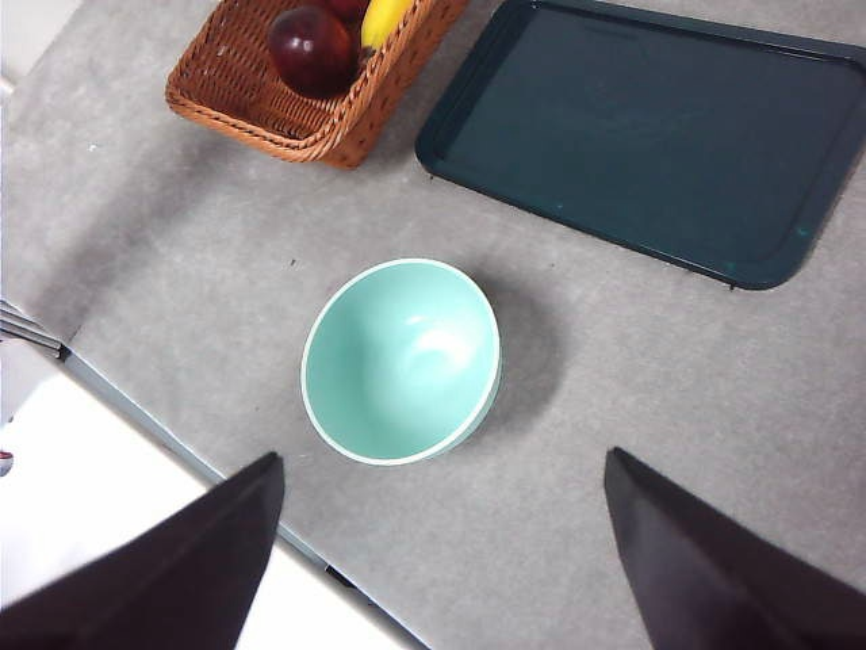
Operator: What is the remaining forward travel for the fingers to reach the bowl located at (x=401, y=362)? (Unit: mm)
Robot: The bowl located at (x=401, y=362) is 257 mm ahead.
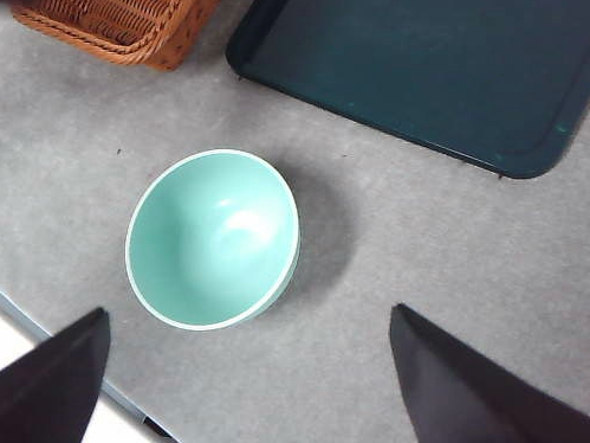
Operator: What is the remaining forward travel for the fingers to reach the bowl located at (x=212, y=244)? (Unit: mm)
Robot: The bowl located at (x=212, y=244) is 253 mm ahead.
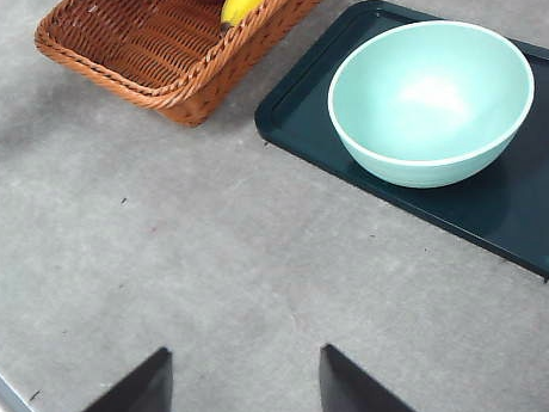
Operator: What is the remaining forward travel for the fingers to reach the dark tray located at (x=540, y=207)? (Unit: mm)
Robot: The dark tray located at (x=540, y=207) is 214 mm ahead.
